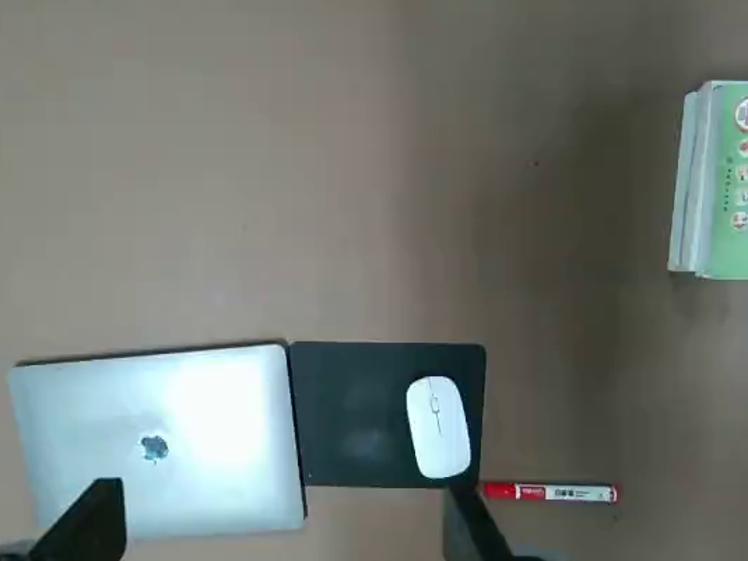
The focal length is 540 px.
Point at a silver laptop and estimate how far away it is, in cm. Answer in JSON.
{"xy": [192, 428], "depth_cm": 59.0}
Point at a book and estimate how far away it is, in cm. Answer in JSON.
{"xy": [716, 216], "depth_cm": 49.4}
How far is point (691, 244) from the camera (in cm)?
50.7
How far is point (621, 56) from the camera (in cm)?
52.1
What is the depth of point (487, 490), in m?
0.59
